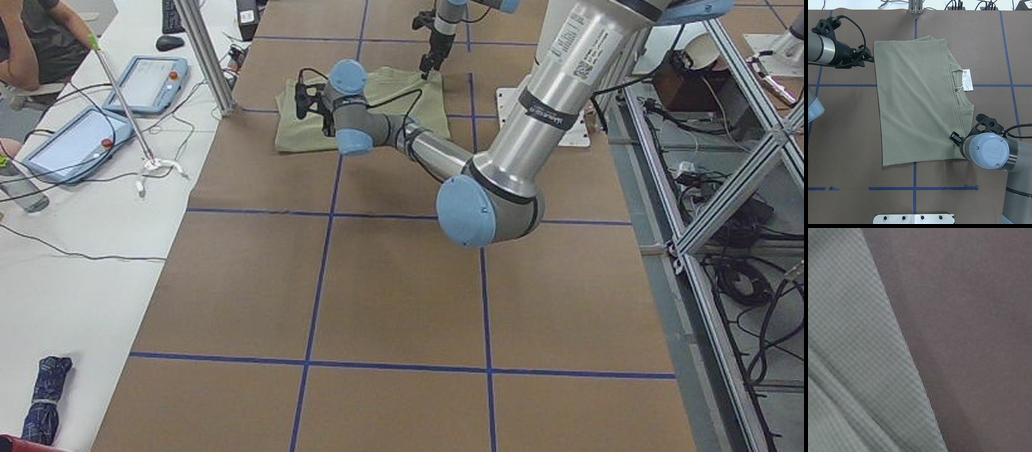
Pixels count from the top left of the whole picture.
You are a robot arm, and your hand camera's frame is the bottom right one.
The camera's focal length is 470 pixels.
I want to know how far the spot at pixel 838,438 is from the camera.
=> 17.7 centimetres from the camera.
the depth at the spot at pixel 1002,245?
=> That's 18.7 centimetres.
How far is the spot at pixel 829,371 from me, looking through this camera?
=> Maybe 18.4 centimetres.
From this vantage point, how far off is the spot at pixel 1005,320?
=> I'd say 18.1 centimetres.
How far from the spot at pixel 1002,245 is the spot at pixel 997,251?
=> It comes to 0.3 centimetres.
Distance of the spot at pixel 823,370 from the lens?
=> 18.3 centimetres, roughly.
What's the distance to the spot at pixel 997,251 from the camera position?
=> 18.7 centimetres.
